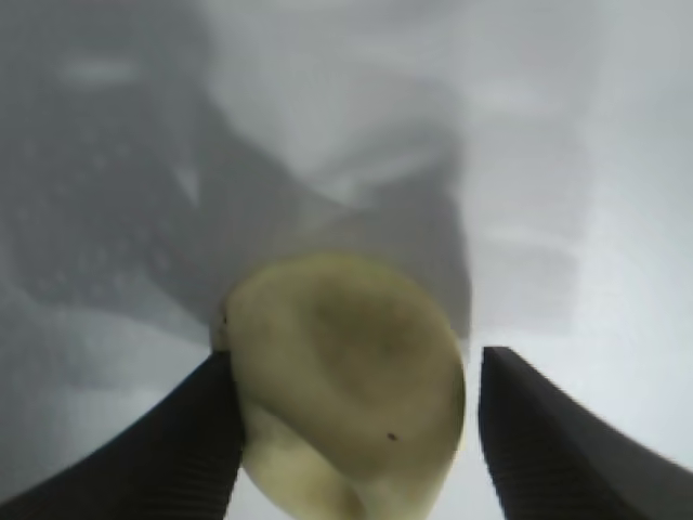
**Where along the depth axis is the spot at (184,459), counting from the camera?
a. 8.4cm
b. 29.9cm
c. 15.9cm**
a. 8.4cm

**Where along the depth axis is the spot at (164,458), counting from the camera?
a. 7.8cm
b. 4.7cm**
a. 7.8cm

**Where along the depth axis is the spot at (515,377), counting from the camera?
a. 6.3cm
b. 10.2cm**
b. 10.2cm

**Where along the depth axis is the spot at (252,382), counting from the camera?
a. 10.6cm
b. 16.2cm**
a. 10.6cm

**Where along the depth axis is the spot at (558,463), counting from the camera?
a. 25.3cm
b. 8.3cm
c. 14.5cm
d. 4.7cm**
b. 8.3cm

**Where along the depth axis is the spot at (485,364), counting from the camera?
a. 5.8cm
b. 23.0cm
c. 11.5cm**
c. 11.5cm

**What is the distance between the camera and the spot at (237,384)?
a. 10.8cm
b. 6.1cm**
a. 10.8cm

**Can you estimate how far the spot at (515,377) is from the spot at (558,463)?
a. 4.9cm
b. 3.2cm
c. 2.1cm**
c. 2.1cm

